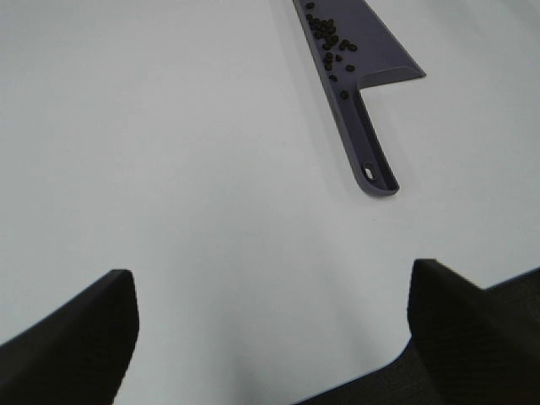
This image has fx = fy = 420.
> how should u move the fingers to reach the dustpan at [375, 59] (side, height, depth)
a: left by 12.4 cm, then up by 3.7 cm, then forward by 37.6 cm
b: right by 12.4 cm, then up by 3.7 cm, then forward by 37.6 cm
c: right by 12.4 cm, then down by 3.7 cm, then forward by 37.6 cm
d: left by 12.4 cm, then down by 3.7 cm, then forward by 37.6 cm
b
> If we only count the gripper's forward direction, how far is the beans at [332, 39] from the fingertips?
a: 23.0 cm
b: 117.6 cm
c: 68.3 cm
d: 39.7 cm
d
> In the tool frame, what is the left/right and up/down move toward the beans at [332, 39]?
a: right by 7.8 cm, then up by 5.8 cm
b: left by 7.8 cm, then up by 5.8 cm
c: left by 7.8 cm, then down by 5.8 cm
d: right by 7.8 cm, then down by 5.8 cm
a
